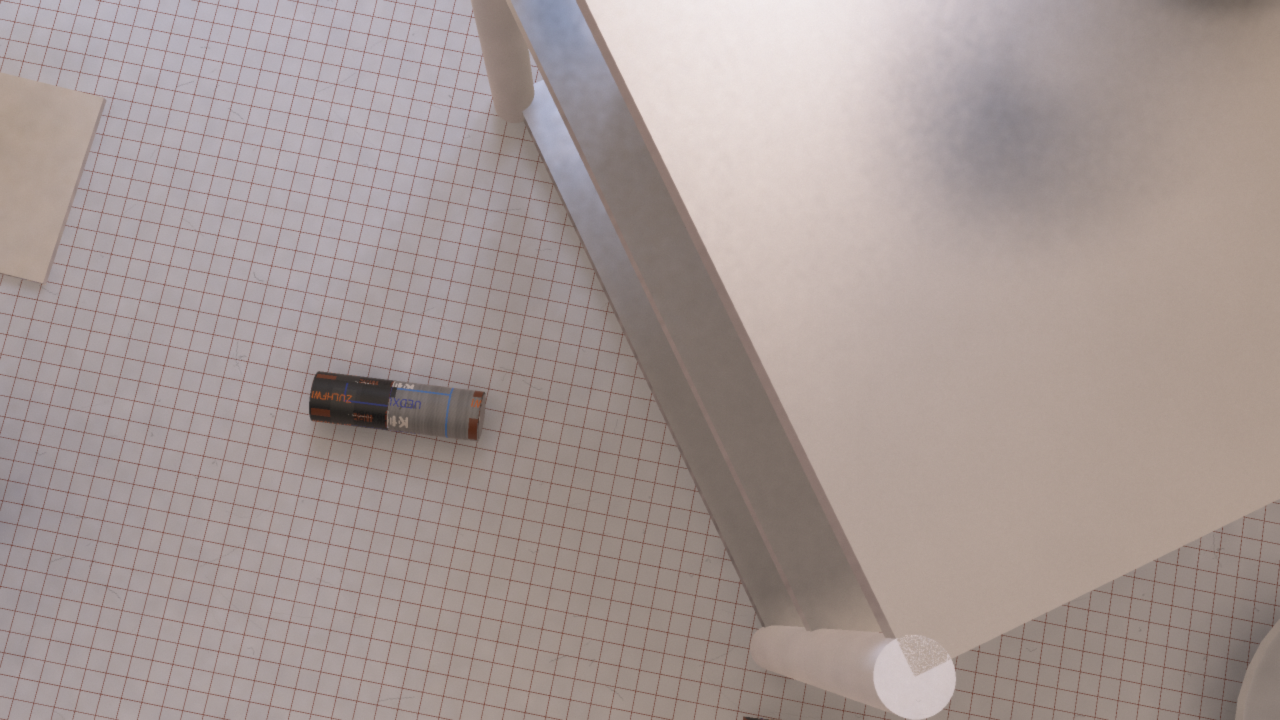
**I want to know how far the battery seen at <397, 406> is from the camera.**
I'd estimate 58.4 cm.

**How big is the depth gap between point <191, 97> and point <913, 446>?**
Depth difference is 30.1 cm.

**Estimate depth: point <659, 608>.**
About 59.3 cm from the camera.

